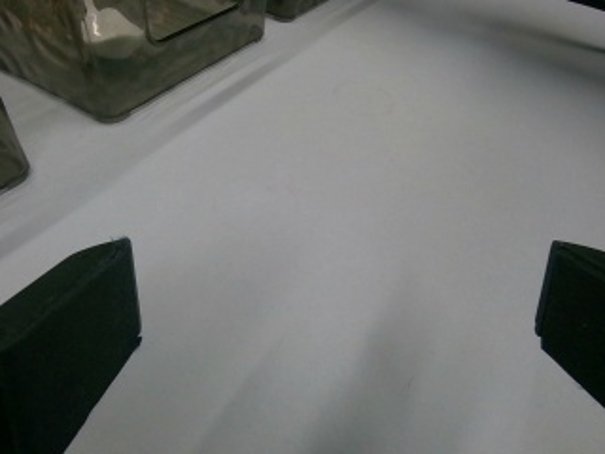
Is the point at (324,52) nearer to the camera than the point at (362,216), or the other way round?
the point at (362,216)
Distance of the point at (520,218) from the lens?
217 mm
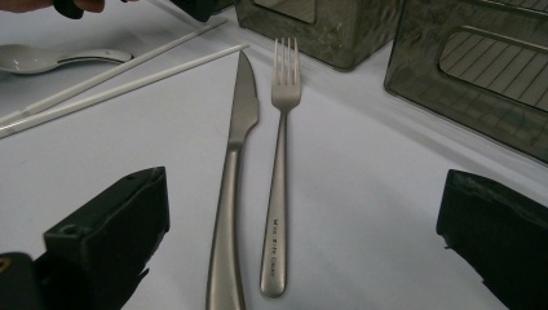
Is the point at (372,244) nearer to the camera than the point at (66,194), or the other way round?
the point at (372,244)
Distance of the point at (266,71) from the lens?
247 mm
